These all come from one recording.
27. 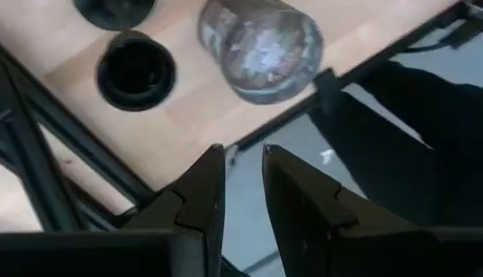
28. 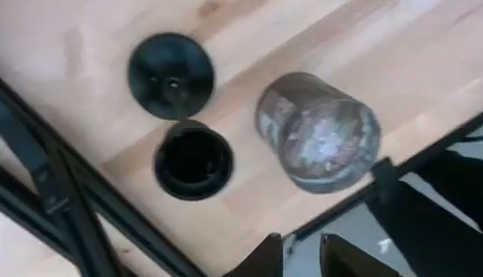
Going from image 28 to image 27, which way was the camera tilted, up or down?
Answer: down
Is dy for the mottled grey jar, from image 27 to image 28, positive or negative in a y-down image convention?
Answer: positive
